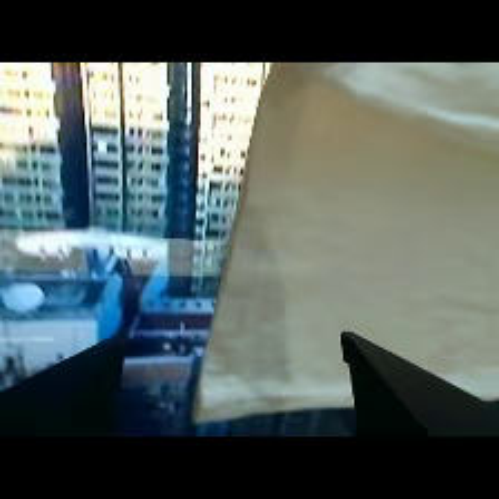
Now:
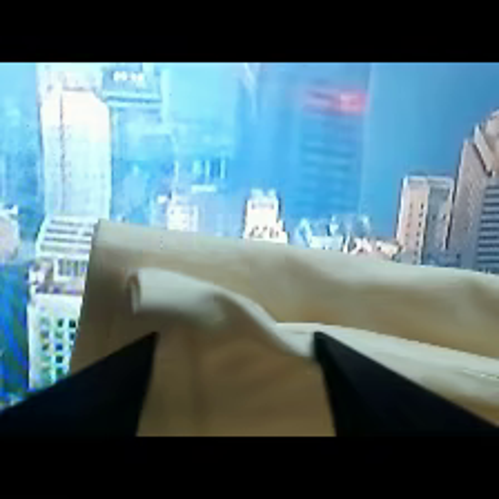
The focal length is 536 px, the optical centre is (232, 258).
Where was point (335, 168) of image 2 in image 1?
out of view
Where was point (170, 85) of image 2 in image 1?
out of view
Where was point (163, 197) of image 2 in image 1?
out of view
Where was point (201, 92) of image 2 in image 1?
out of view
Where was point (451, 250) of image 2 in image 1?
out of view
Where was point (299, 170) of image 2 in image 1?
out of view
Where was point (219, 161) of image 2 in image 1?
out of view
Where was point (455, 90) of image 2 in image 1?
out of view
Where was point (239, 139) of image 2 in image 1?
out of view
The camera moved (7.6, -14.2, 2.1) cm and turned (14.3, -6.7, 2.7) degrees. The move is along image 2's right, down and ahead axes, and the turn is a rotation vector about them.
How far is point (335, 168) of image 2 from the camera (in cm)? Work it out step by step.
In image 1: out of view, so can't triangulate
Estimated depth ~ 20.3 cm
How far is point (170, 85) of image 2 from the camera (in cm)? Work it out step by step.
In image 1: out of view, so can't triangulate
Estimated depth ~ 18.7 cm
